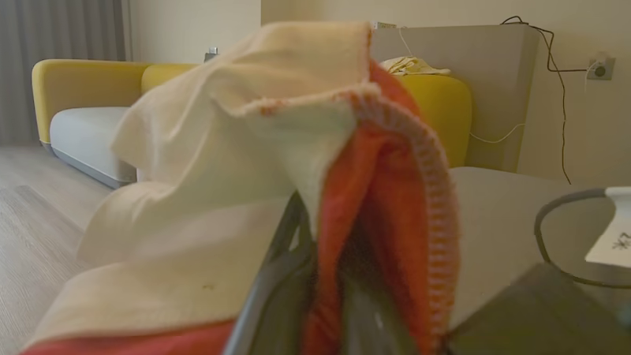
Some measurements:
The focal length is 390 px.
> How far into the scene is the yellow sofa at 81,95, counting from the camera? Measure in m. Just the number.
2.52
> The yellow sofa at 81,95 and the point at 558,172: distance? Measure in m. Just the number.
2.75
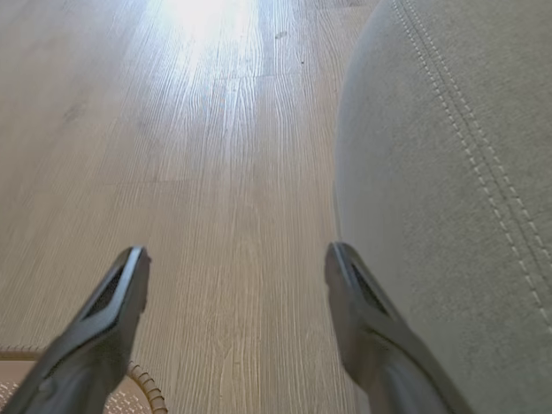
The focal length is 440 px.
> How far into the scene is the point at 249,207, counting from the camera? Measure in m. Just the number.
0.65
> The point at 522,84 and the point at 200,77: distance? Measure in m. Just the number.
0.74
